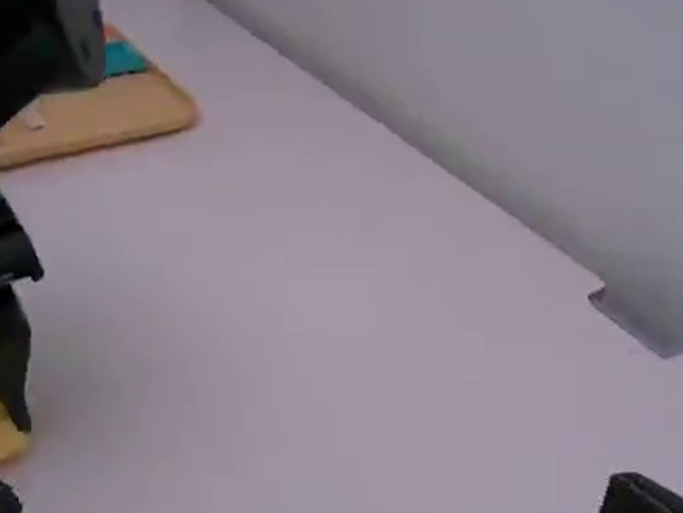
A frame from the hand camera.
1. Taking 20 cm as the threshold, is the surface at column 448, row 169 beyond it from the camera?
Yes
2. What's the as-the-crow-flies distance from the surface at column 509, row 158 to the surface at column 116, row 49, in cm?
The distance is about 39.1 cm.
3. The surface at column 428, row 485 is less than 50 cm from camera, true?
Yes
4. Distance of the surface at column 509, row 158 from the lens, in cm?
I'd say 51.7 cm.
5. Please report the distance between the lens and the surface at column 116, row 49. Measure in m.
Approximately 0.602 m.
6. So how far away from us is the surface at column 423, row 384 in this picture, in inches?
Looks like 13.7 in.
